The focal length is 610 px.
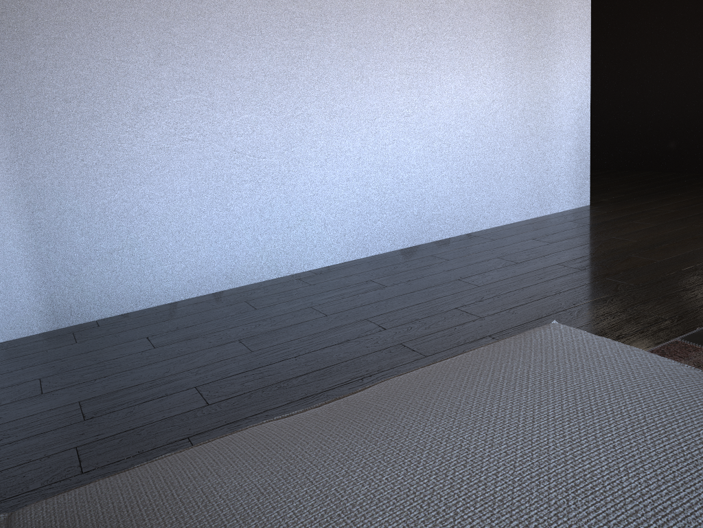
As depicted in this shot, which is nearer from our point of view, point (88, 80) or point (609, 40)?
point (88, 80)

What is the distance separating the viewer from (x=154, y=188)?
2.73m

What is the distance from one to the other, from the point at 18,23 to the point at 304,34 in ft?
4.03

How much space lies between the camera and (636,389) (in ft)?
2.82

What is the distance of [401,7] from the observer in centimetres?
319

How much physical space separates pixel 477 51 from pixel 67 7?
2.13 metres

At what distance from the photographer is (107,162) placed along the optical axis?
8.58 ft

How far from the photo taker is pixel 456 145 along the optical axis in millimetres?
3520

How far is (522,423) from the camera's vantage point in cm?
77

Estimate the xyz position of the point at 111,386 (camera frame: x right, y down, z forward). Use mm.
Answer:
(-789, 388, 2002)

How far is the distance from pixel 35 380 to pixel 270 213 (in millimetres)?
1329

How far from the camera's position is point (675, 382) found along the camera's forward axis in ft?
2.93

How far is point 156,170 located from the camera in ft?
8.94

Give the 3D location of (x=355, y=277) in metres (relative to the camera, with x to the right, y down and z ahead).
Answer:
(0.02, 0.05, 2.98)

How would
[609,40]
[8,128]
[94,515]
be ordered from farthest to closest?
[609,40]
[8,128]
[94,515]

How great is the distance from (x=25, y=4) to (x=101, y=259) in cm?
105

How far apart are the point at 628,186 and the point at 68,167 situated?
157 inches

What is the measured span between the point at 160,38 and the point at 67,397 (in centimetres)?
156

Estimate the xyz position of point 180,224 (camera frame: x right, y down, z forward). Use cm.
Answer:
(-79, -20, 282)

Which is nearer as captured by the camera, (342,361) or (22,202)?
(342,361)

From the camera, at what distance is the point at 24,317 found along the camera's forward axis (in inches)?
101

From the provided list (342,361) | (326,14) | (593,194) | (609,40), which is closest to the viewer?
(342,361)

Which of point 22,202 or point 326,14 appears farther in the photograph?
point 326,14
